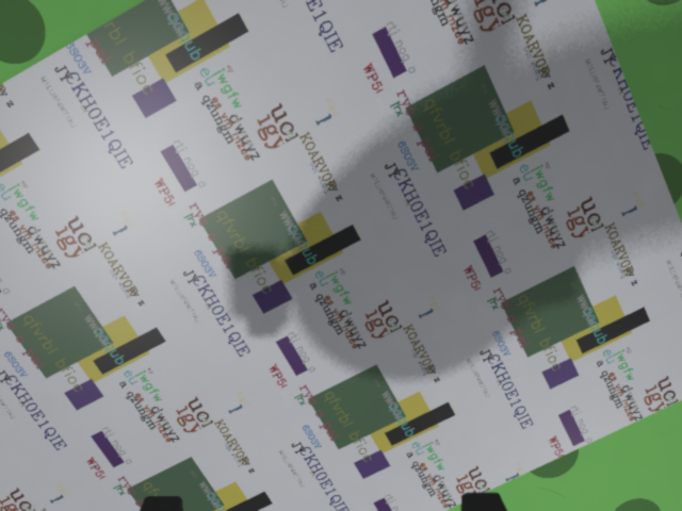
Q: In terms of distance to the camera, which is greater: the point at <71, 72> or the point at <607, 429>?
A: the point at <607, 429>
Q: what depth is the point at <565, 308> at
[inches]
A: around 10.4 inches
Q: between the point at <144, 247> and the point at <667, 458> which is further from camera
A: the point at <667, 458>
